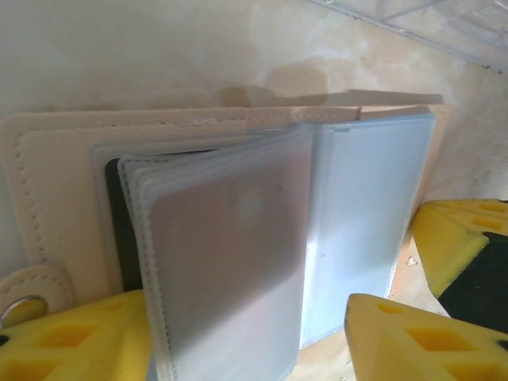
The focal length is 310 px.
Is the black card at x=119, y=230 more or less of a hazard to an arm working on the left side of the view than to one on the right?
more
If the hand sits mid-frame, which side of it, left or right, has more room to spare because of the black card at x=119, y=230?
right
